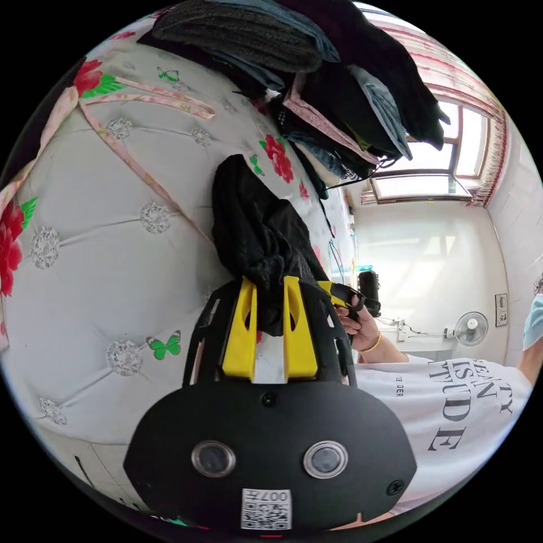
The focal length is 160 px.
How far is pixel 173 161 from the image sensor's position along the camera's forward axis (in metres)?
0.126

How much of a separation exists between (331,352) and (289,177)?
0.426 metres

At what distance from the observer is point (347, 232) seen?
144.7 cm

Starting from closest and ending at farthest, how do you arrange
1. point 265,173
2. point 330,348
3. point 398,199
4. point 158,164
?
point 330,348 → point 158,164 → point 265,173 → point 398,199

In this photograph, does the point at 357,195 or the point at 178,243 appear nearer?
the point at 178,243

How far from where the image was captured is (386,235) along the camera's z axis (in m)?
1.815

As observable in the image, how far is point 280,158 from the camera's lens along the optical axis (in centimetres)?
33.7

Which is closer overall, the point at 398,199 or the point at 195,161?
the point at 195,161

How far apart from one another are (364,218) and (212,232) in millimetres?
2447

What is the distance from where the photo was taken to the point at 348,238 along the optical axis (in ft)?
4.651

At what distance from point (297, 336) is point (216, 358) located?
4.0 cm

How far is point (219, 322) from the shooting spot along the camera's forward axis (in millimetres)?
80

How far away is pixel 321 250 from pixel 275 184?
1.066 feet

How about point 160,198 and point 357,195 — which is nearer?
point 160,198

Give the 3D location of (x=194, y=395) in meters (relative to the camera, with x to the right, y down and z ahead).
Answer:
(-0.029, 0.044, 0.044)

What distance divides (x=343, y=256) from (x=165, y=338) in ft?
3.617

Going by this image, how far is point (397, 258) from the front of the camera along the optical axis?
1680 mm

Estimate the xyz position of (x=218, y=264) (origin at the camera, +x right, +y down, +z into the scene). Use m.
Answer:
(-0.065, -0.013, 0.183)

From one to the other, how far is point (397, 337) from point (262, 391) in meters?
2.163

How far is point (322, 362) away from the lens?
0.063m

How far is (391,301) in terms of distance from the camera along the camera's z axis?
63.34 inches

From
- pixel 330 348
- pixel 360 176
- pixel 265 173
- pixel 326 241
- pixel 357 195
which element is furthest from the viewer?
pixel 357 195

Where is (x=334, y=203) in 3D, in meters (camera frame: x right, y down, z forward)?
(0.394, -0.463, 0.922)
